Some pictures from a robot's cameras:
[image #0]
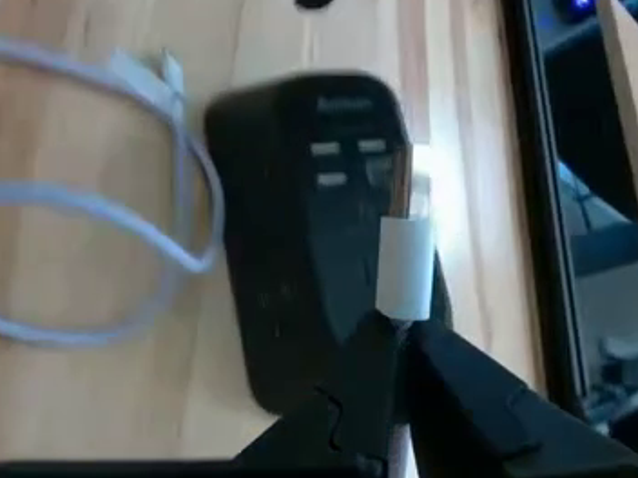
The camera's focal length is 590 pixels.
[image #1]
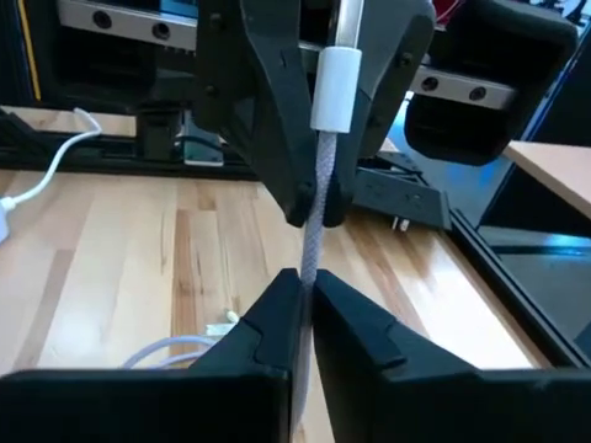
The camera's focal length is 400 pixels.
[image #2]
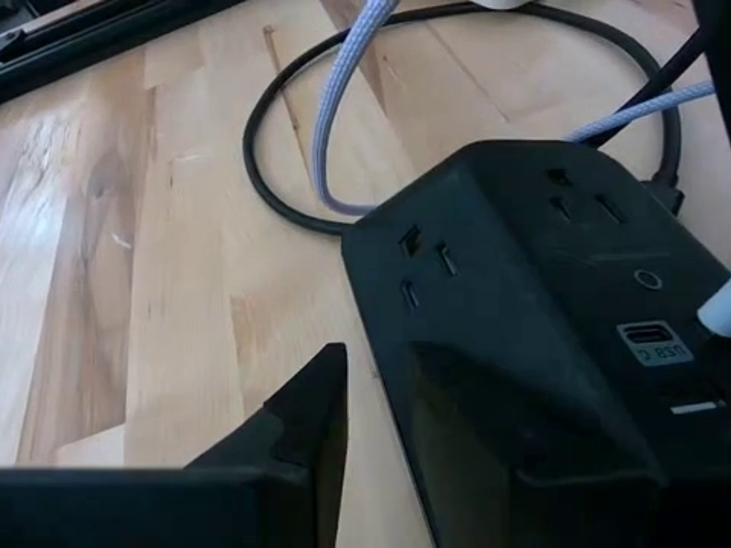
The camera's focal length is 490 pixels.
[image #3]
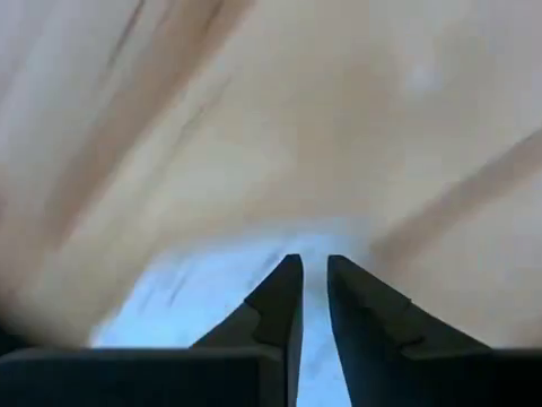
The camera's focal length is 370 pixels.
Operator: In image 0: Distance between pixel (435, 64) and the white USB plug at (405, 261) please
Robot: 327 millimetres
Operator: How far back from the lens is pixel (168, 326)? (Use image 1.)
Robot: 326 millimetres
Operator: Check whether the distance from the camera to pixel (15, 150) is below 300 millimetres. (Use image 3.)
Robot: Yes
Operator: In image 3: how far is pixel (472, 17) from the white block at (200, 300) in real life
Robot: 160 millimetres
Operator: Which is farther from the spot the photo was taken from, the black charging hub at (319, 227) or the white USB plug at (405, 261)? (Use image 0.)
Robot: The black charging hub
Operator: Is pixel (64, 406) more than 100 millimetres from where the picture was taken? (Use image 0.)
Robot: Yes
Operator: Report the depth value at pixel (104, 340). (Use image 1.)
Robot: 306 millimetres
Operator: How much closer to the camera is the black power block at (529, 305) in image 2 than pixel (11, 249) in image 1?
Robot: 268 millimetres
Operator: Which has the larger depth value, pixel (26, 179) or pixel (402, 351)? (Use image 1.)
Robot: Pixel (26, 179)
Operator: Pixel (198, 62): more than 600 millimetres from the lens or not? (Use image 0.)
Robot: No
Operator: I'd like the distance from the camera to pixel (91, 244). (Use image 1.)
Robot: 388 millimetres
